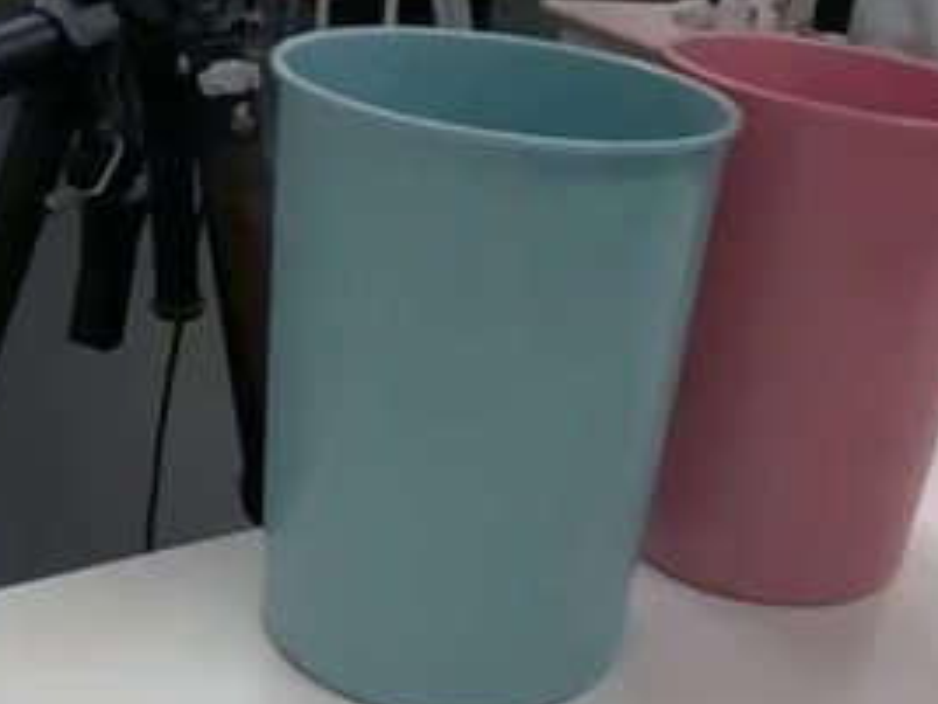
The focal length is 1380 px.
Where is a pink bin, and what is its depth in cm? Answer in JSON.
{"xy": [848, 257], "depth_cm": 51.7}
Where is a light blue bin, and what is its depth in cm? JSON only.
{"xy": [481, 313], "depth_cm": 41.2}
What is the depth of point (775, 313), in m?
0.53
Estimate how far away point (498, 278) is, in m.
0.41
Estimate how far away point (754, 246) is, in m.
0.52
